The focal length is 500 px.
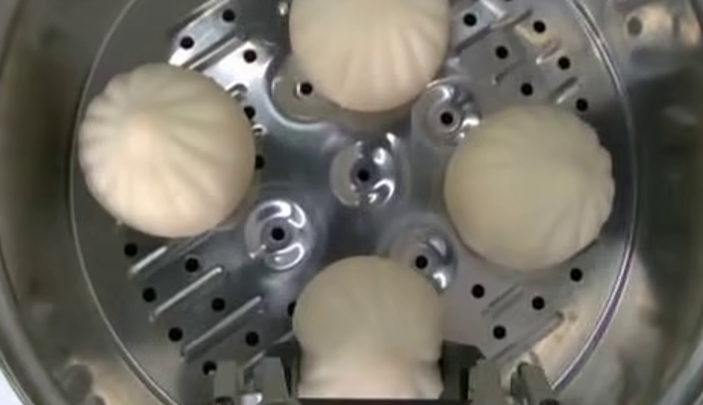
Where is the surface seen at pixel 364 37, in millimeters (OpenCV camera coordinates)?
(5, -69, 213)

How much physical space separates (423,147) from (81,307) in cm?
18.0

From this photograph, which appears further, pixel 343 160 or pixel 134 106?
pixel 343 160

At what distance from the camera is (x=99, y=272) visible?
0.240 meters

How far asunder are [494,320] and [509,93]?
0.114 m

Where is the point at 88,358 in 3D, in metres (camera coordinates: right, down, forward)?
(-0.112, 0.066, 0.205)

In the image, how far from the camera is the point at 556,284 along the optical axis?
9.57 inches

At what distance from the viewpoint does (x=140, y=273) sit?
0.244m

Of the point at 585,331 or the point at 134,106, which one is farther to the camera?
the point at 585,331

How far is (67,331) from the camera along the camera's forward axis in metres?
0.201

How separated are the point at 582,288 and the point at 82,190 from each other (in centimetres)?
25.2

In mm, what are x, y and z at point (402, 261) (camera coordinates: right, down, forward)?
(25, 29, 244)

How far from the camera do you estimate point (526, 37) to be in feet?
0.840

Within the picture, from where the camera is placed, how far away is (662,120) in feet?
0.716

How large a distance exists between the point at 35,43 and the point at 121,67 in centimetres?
5.1

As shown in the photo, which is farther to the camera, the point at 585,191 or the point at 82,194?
the point at 82,194

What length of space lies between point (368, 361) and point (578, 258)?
117mm

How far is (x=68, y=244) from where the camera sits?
23.4 cm

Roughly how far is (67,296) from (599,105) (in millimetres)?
266

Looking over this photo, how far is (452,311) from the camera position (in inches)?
9.51

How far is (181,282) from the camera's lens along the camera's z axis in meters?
0.246
